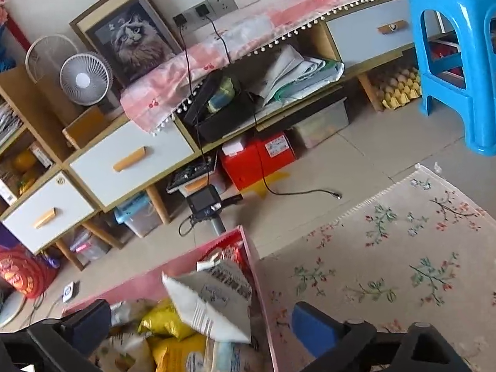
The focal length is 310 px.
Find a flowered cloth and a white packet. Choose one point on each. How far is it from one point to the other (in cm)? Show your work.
Flowered cloth: at (149, 101), depth ≈ 82.8 cm
White packet: at (212, 299), depth ≈ 20.2 cm
Offset across the image ≈ 44.9 cm
Depth offset = 82.8 − 20.2 = 62.6 cm
Straight-line distance = √(offset across the image² + depth offset²) = √(44.9² + 62.6²) = 77.0 cm
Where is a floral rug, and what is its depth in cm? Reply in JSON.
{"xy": [417, 253], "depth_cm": 21.3}
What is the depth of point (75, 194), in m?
0.970
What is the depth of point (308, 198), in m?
0.824
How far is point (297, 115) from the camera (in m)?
0.887
